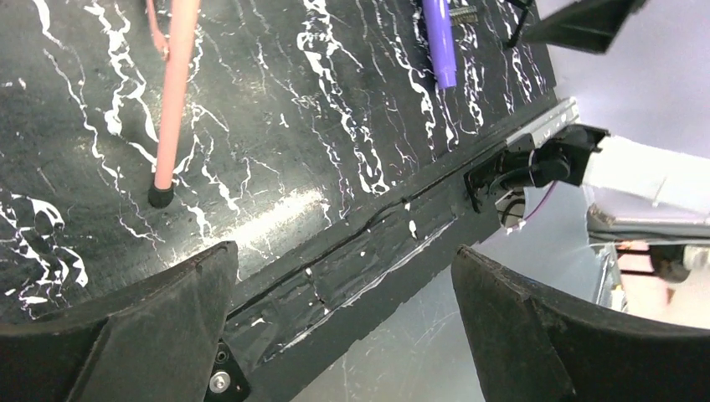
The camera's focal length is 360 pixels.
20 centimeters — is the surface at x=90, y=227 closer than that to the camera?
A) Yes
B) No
B
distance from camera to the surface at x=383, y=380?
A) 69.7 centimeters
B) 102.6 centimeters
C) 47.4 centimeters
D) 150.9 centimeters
C
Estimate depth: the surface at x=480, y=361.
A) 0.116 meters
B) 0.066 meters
A
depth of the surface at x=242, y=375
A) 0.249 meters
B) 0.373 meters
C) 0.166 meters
B
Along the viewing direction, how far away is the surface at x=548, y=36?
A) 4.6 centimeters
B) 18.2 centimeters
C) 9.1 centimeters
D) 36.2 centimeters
D
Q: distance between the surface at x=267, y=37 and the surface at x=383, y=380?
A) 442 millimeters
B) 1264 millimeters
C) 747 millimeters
A
